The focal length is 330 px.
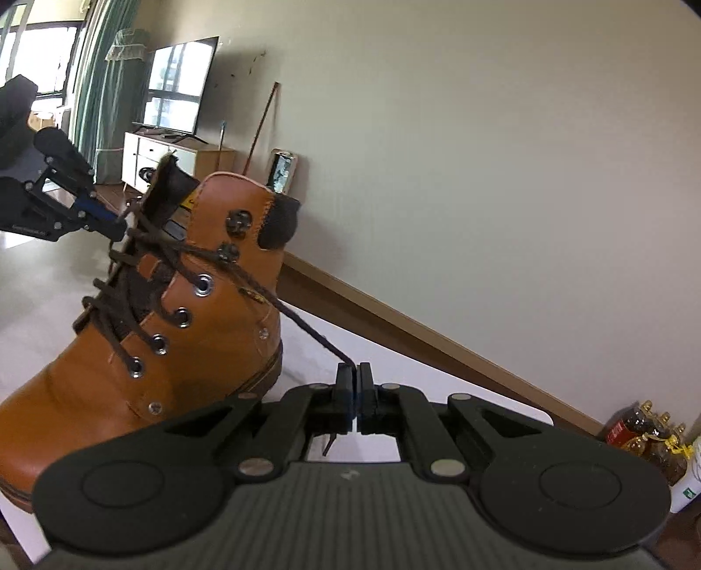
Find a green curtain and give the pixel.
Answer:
(94, 88)

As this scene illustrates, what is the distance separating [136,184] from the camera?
212.6 centimetres

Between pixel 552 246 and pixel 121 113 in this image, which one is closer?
pixel 552 246

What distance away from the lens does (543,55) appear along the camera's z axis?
89.2cm

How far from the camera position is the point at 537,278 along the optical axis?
1.23 meters

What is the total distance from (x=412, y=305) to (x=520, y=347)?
0.57 metres

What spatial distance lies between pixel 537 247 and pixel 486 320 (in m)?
0.41

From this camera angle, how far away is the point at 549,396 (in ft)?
4.34

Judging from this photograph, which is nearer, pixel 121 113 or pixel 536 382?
pixel 536 382

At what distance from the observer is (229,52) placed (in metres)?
1.66

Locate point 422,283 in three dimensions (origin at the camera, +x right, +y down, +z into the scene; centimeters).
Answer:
(32.6, -7.8, 153.4)

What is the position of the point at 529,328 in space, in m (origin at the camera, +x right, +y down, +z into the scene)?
(0.789, 0.131, 1.308)

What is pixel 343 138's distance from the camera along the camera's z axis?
4.894 feet

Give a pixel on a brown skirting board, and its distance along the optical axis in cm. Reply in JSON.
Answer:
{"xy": [436, 337], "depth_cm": 157.7}

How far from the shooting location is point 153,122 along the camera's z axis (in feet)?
6.79

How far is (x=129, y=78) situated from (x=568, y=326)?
12.523ft

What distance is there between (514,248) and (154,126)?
9.127 feet

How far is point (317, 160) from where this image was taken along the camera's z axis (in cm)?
160.2

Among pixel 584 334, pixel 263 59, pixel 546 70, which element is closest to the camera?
pixel 546 70
